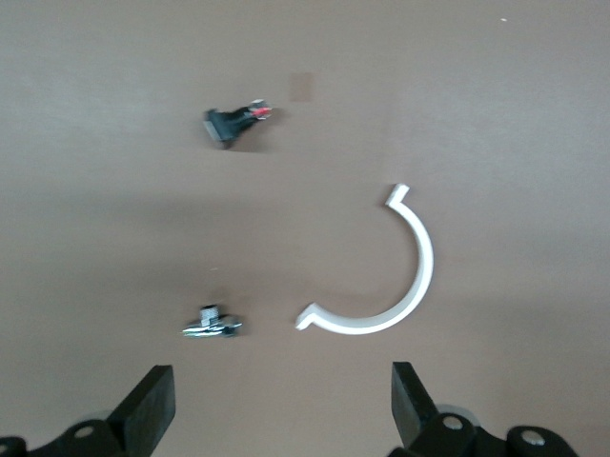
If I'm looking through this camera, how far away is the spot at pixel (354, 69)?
Approximately 38.4cm.
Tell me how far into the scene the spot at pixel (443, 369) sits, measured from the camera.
Approximately 43.8cm.
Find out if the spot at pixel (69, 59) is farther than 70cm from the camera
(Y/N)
N.
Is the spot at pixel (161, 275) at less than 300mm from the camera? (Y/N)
N.
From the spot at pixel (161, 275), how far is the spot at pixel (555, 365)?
Approximately 47.5cm.
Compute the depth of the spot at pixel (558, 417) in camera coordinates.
Approximately 44.3cm.
